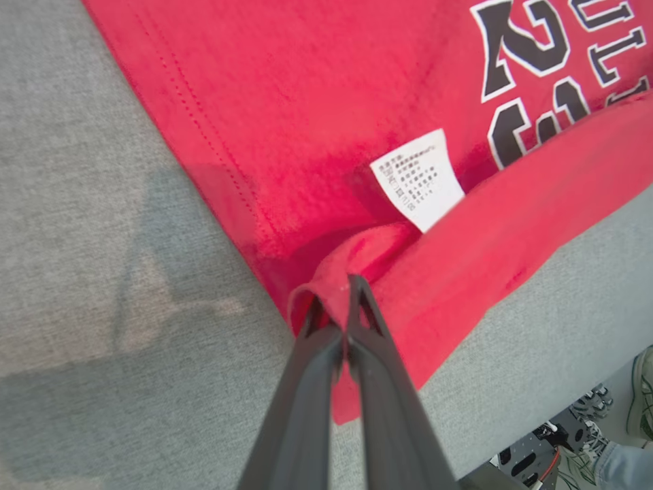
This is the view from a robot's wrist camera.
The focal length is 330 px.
Input: Along the viewing direction, how far away is the white care label at x=417, y=177? Give it in cm. Tell me briefly.
Output: 12.7 centimeters, roughly.
Input: How far off is the point at x=158, y=295 from whoever took this picture? Give it in cm. Answer in a sentence.
Output: It's roughly 12.9 centimeters from the lens.
Input: I'd like the distance from the camera to the point at x=209, y=230. Give it in cm. Tell me briefly.
Output: Looks like 13.2 centimeters.
